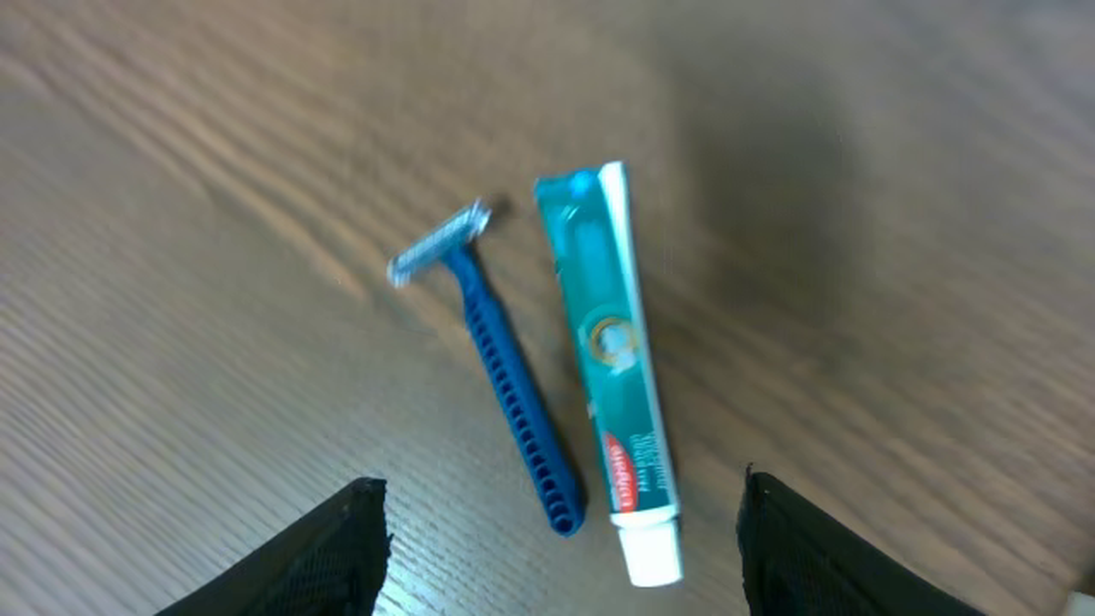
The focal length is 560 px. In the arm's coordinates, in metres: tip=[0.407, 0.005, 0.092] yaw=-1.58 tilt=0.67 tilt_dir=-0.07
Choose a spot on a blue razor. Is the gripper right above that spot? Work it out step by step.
Blue razor: pixel (442, 247)
Going straight down, the gripper lands at: (536, 468)
Error right in the image ≈ -0.035 m
Error up in the image ≈ 0.076 m
Image right, in the arm's axes = (cos(yaw), sin(yaw)) = (cos(-1.58), sin(-1.58)) = (-0.009, -1.000)
Image up, in the arm's axes = (-sin(yaw), cos(yaw)) = (1.000, -0.009)
Move = error right · image right + error up · image up = -0.035 · (-0.009, -1.000) + 0.076 · (1.000, -0.009) = (0.076, 0.034) m
Target = tip + move = (0.407, 0.005) + (0.076, 0.034) = (0.483, 0.039) m
Length of the move = √(0.076² + 0.034²) = 0.083 m
Lined up (within 0.02 m)? 0.083 ≥ 0.02, so no
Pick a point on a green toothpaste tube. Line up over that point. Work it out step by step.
Green toothpaste tube: pixel (584, 195)
Going straight down, the gripper lands at: (536, 468)
Error right in the image ≈ 0.016 m
Error up in the image ≈ 0.096 m
Image right, in the arm's axes = (cos(yaw), sin(yaw)) = (cos(-1.58), sin(-1.58)) = (-0.009, -1.000)
Image up, in the arm's axes = (-sin(yaw), cos(yaw)) = (1.000, -0.009)
Move = error right · image right + error up · image up = 0.016 · (-0.009, -1.000) + 0.096 · (1.000, -0.009) = (0.096, -0.017) m
Target = tip + move = (0.407, 0.005) + (0.096, -0.017) = (0.503, -0.012) m
Length of the move = √(0.096² + (-0.017)²) = 0.097 m
Lined up to begin with (within 0.02 m)? 0.097 ≥ 0.02, so no
